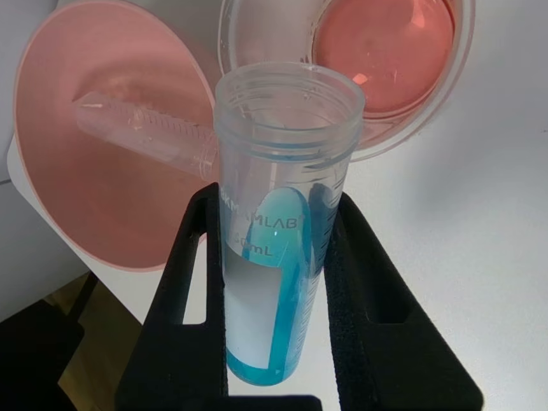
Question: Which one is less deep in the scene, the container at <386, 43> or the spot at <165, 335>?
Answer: the spot at <165, 335>

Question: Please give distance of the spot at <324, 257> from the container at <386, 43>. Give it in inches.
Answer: 6.1 in

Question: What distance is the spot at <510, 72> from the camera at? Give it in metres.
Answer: 0.210 m

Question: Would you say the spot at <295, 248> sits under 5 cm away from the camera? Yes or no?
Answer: no

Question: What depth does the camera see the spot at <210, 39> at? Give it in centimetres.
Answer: 25.9 cm

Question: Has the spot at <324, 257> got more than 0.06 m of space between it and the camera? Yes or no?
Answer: yes

